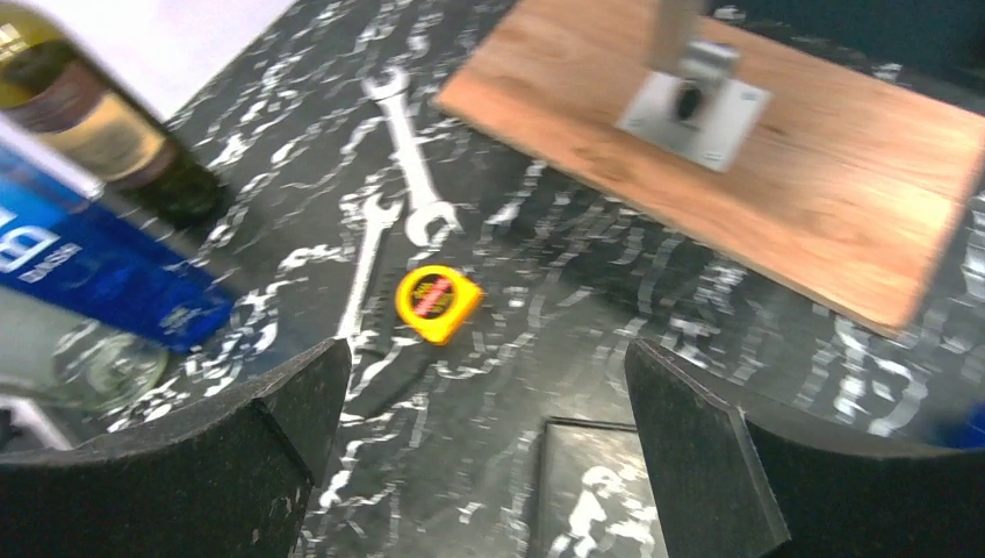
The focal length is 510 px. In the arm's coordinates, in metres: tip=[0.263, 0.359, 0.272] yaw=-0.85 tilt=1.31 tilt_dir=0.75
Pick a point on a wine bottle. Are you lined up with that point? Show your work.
Wine bottle: at (63, 99)
Where the gripper would land if it went straight down: (524, 447)
Gap right in the image ≈ -0.296 m
Gap up in the image ≈ 0.216 m
Image right, in the arm's axes = (cos(yaw), sin(yaw)) = (cos(-0.85), sin(-0.85)) = (0.660, -0.751)
Image up, in the arm's axes = (-sin(yaw), cos(yaw)) = (0.751, 0.660)
Move = gap right · image right + gap up · image up = -0.296 · (0.660, -0.751) + 0.216 · (0.751, 0.660) = (-0.033, 0.365) m
Goal = tip + move = (0.263, 0.359) + (-0.033, 0.365) = (0.230, 0.724) m
Length of the move = √((-0.033)² + 0.365²) = 0.366 m
Lined up (within 0.02 m)? 0.366 ≥ 0.02, so no
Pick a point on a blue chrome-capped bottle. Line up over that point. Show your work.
Blue chrome-capped bottle: at (80, 260)
Where the gripper would land if it went straight down: (524, 447)
Gap right in the image ≈ -0.267 m
Gap up in the image ≈ 0.103 m
Image right, in the arm's axes = (cos(yaw), sin(yaw)) = (cos(-0.85), sin(-0.85)) = (0.660, -0.751)
Image up, in the arm's axes = (-sin(yaw), cos(yaw)) = (0.751, 0.660)
Move = gap right · image right + gap up · image up = -0.267 · (0.660, -0.751) + 0.103 · (0.751, 0.660) = (-0.099, 0.268) m
Goal = tip + move = (0.263, 0.359) + (-0.099, 0.268) = (0.164, 0.627) m
Length of the move = √((-0.099)² + 0.268²) = 0.286 m
Lined up before the move (within 0.02 m)? 0.286 ≥ 0.02, so no
